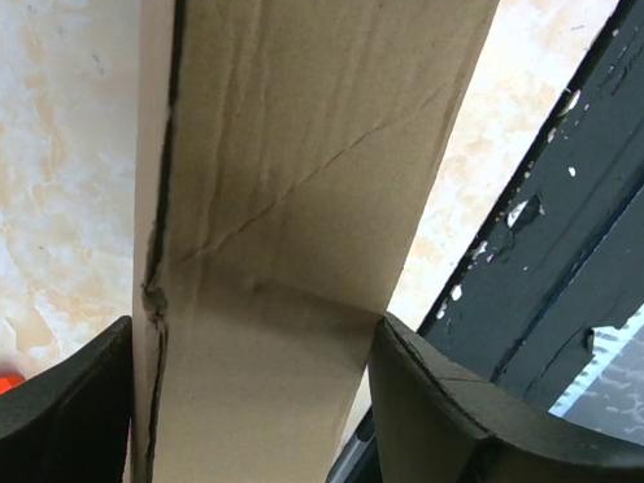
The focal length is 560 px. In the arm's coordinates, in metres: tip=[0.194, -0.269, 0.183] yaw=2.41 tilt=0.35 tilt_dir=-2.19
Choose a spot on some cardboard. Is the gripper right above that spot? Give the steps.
Cardboard: pixel (318, 49)
Spot straight below the gripper: (257, 327)
Offset right in the image ≈ 0.012 m
Offset up in the image ≈ 0.074 m
Image right, in the arm's axes = (cos(yaw), sin(yaw)) = (cos(2.41), sin(2.41)) = (-0.744, 0.668)
Image up, in the arm's axes = (-sin(yaw), cos(yaw)) = (-0.668, -0.744)
Move = offset right × image right + offset up × image up = 0.012 × (-0.744, 0.668) + 0.074 × (-0.668, -0.744) = (-0.058, -0.047) m
New position = tip + move = (0.194, -0.269) + (-0.058, -0.047) = (0.136, -0.316) m
Distance to move = √((-0.058)² + (-0.047)²) = 0.075 m
Lined up (within 0.02 m)? 0.075 ≥ 0.02, so no
